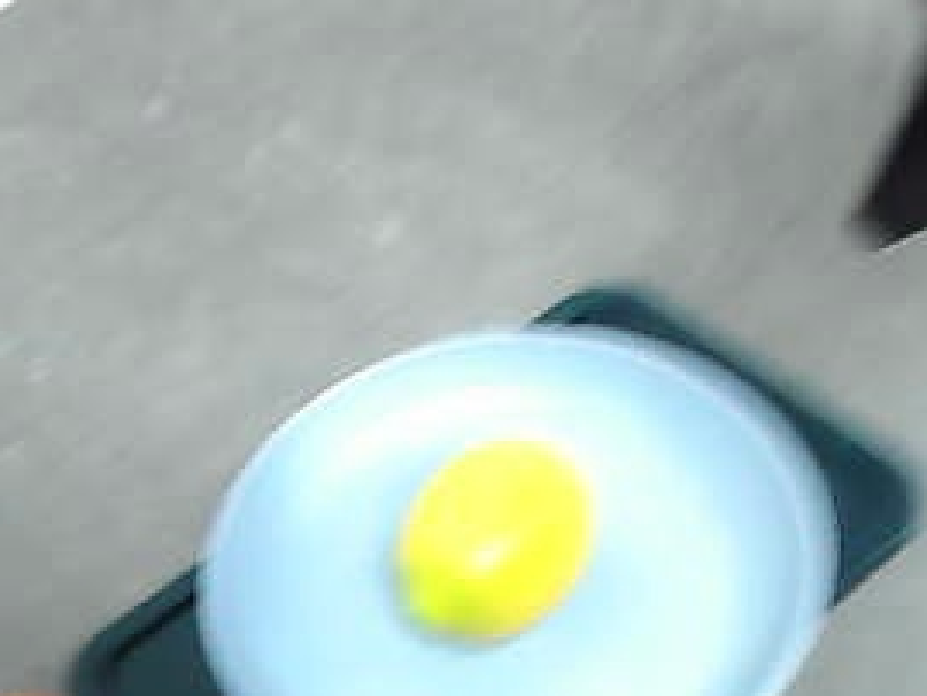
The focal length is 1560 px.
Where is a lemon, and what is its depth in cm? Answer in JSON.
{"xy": [497, 535], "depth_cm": 48.9}
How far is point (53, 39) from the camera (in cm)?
77.4
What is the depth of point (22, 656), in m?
0.553
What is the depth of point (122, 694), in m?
0.532
